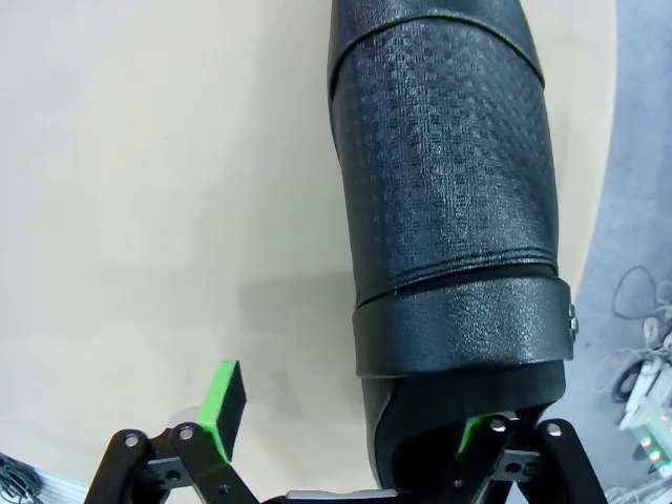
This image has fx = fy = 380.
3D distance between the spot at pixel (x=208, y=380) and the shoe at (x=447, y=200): 7 inches
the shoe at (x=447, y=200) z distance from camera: 4 inches
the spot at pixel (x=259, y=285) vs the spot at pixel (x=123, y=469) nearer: The spot at pixel (x=123, y=469)
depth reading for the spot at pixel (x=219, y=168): 6 inches
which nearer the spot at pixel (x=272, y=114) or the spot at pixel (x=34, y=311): The spot at pixel (x=272, y=114)
